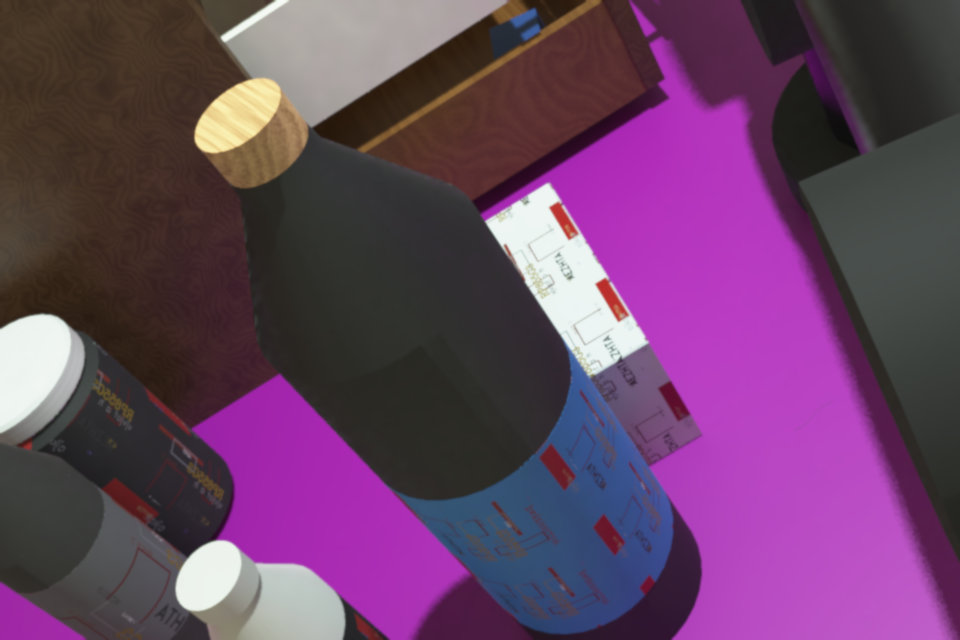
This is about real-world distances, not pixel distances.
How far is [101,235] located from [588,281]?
26.3 centimetres

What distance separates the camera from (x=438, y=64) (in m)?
0.883

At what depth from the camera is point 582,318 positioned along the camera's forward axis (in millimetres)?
603

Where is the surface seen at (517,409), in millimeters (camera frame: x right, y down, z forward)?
(13, 31, 453)

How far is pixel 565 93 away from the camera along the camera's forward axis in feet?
2.494

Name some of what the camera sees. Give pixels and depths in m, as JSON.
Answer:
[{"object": "bottle", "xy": [448, 378], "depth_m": 0.428}]

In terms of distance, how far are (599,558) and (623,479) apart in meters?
0.033

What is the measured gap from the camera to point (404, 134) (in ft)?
2.436

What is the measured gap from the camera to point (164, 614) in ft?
2.101

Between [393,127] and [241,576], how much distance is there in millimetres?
318

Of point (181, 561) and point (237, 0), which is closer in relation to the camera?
point (181, 561)

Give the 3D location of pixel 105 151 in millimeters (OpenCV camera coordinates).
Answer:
(-189, -85, 662)

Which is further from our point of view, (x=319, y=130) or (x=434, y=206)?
(x=319, y=130)

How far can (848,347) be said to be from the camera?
0.626 metres

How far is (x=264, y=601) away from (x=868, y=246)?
1.047 feet

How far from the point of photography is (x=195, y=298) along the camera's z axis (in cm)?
73.7

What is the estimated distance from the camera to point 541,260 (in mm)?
638
